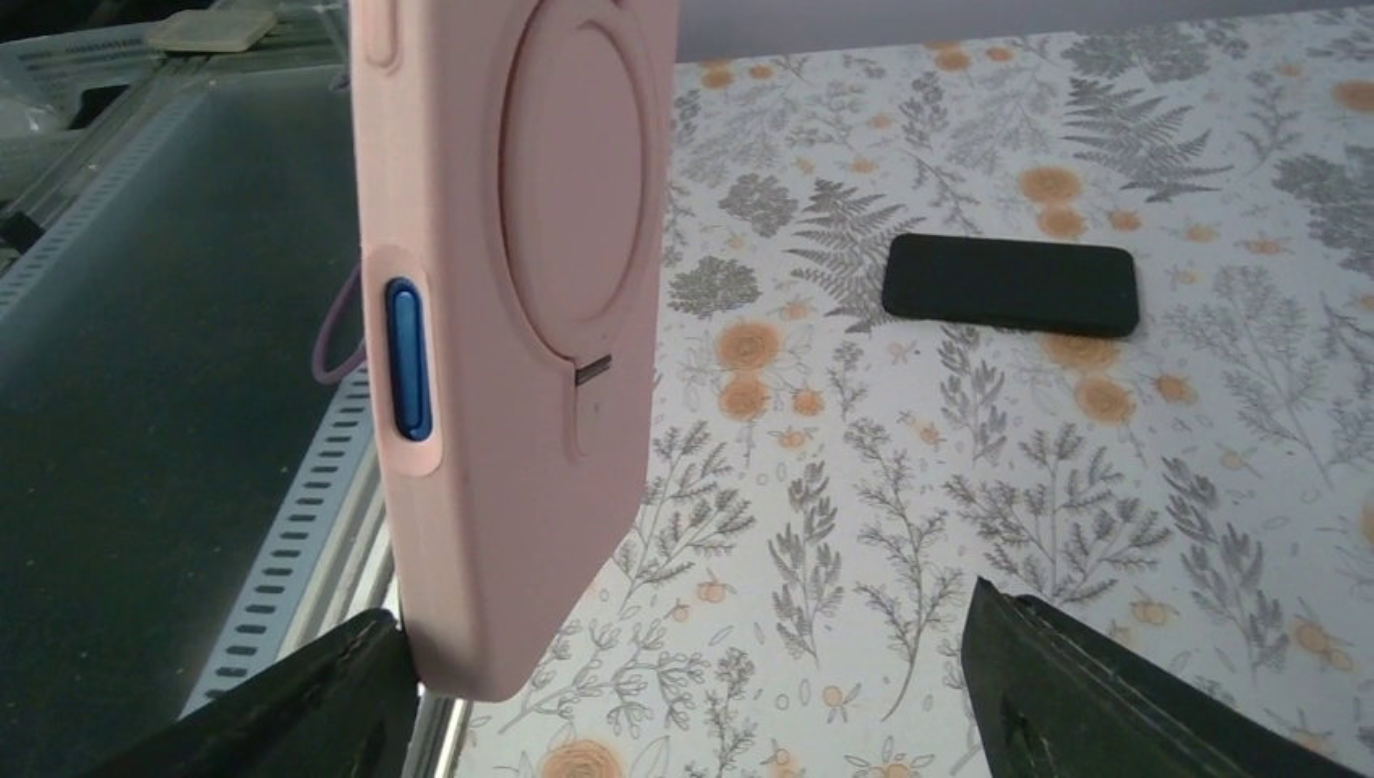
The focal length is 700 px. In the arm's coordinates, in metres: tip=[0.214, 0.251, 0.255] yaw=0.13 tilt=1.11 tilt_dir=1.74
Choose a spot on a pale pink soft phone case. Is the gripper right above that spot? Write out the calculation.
Pale pink soft phone case: pixel (512, 93)
Where the gripper would land: below the picture
Error right in the picture ≈ -0.019 m
Error up in the picture ≈ 0.050 m
Picture right, in the arm's axes = (cos(yaw), sin(yaw)) = (cos(0.13), sin(0.13)) = (0.992, 0.130)
Picture up, in the arm's axes = (-sin(yaw), cos(yaw)) = (-0.130, 0.992)
Move = error right × picture right + error up × picture up = -0.019 × (0.992, 0.130) + 0.050 × (-0.130, 0.992) = (-0.025, 0.047) m
Goal = tip + move = (0.214, 0.251) + (-0.025, 0.047) = (0.189, 0.298) m
Distance to move = √((-0.025)² + 0.047²) = 0.053 m
Lined up (within 0.02 m)? 0.053 ≥ 0.02, so no
